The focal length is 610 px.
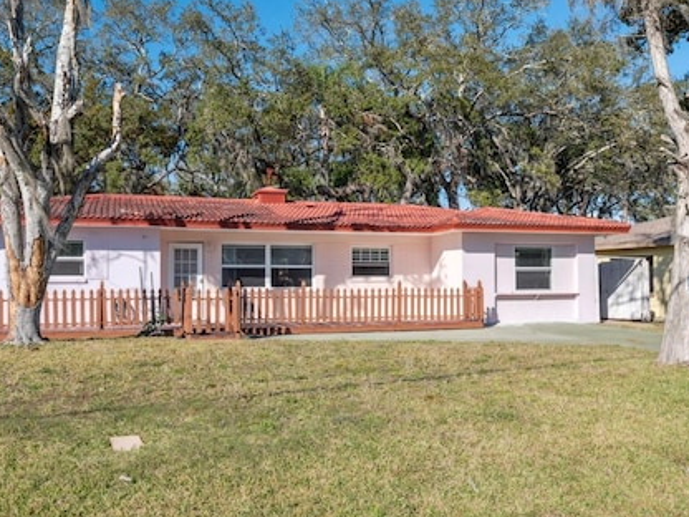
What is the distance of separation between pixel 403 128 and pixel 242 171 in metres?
7.07

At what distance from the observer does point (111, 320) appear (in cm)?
1235

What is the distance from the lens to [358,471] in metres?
4.52

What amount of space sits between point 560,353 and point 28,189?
9744 millimetres

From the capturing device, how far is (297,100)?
2514cm

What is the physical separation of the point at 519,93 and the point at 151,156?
15.2 m

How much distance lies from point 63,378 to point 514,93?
21253 millimetres

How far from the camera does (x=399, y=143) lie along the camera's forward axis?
26.0 m

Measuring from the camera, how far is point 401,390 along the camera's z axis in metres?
7.36

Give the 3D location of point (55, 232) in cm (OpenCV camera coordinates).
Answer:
(-537, -48, 1091)

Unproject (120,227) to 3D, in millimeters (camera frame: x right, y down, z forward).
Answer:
(-5045, -689, 13332)

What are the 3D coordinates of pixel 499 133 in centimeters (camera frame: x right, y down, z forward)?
(653, -532, 2687)

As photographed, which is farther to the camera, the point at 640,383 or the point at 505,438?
the point at 640,383

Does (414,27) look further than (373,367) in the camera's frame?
Yes

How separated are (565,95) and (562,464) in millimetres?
23550

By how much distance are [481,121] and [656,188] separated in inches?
368

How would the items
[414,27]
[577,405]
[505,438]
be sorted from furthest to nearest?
[414,27]
[577,405]
[505,438]

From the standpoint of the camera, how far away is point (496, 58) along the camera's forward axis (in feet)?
84.6

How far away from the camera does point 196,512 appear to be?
3.70 m

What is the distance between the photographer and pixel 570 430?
5.82m

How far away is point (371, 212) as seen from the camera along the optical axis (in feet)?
56.2

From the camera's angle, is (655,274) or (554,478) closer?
(554,478)

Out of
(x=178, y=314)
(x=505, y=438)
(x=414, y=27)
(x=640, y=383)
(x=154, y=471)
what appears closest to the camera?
(x=154, y=471)
